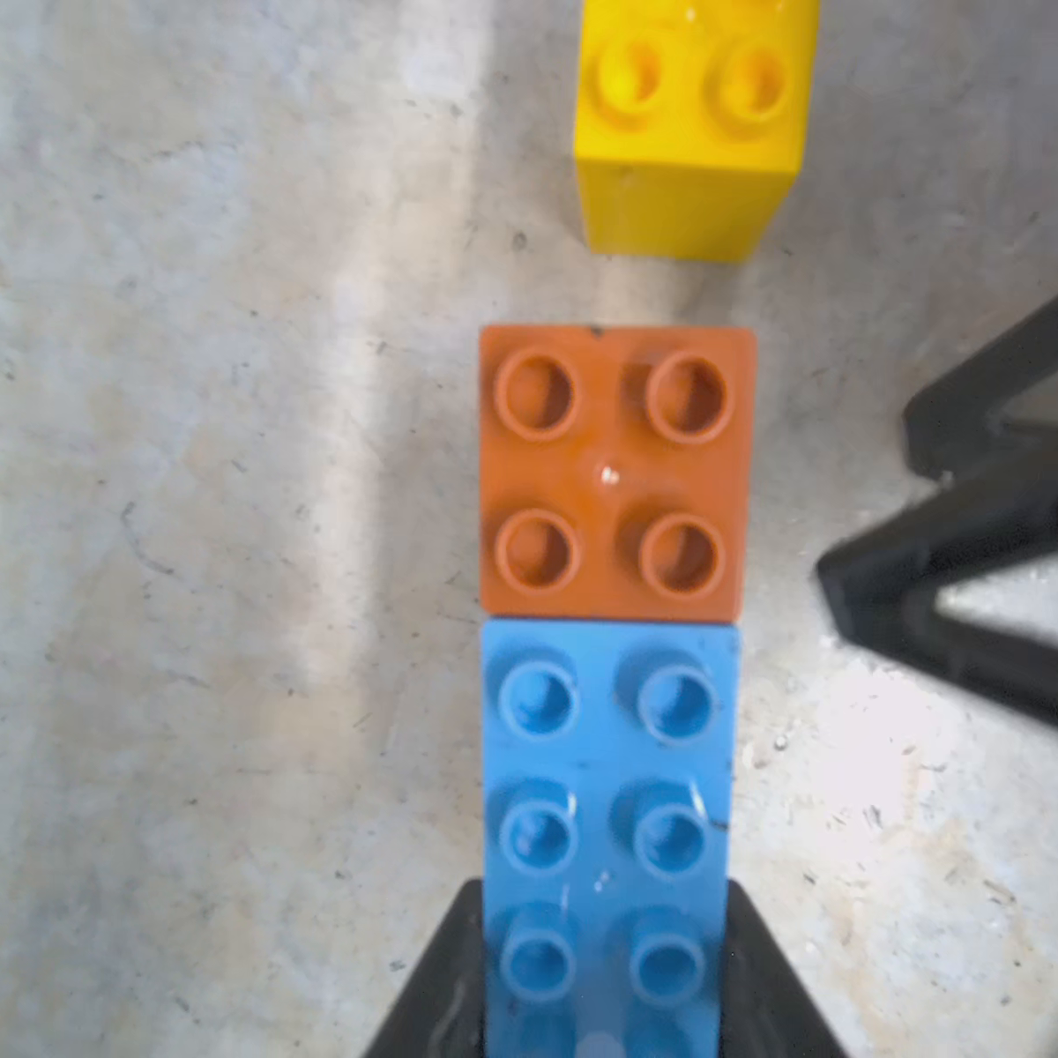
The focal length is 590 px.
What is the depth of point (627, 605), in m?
0.066
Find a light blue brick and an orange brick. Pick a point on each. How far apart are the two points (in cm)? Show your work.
Light blue brick: at (606, 711), depth ≈ 6.7 cm
Orange brick: at (612, 409), depth ≈ 6.4 cm
Offset across the image ≈ 3.1 cm
Depth offset = 6.7 - 6.4 = 0.3 cm
Total distance = √(offset across the image² + depth offset²) = √(3.1² + 0.3²) = 3.1 cm
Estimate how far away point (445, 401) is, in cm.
11.9
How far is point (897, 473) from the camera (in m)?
0.117
